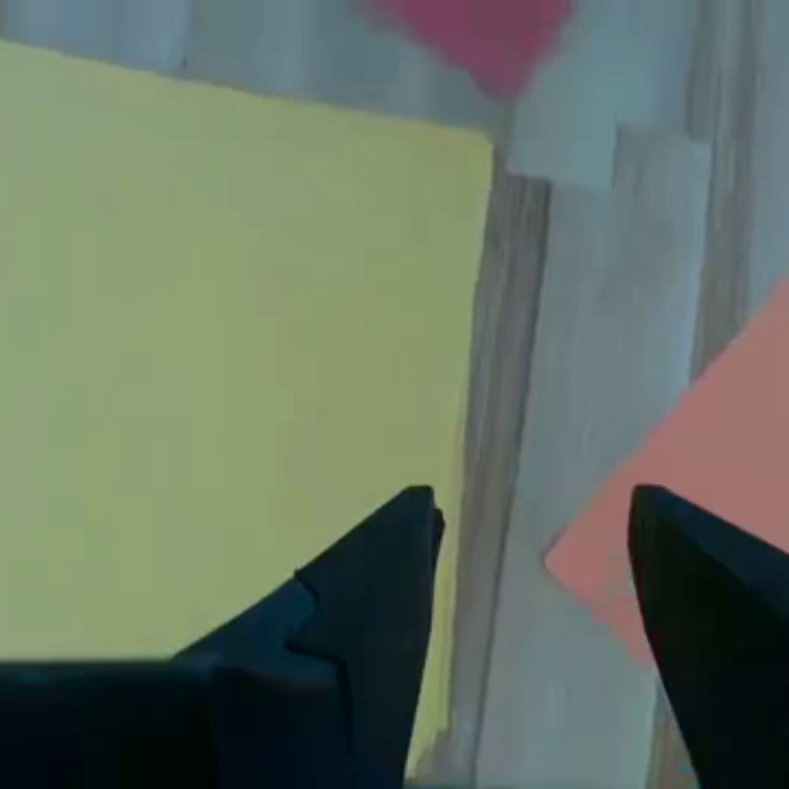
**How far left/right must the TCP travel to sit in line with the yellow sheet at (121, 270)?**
My estimate is 14 cm left.

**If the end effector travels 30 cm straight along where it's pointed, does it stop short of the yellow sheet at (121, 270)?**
no

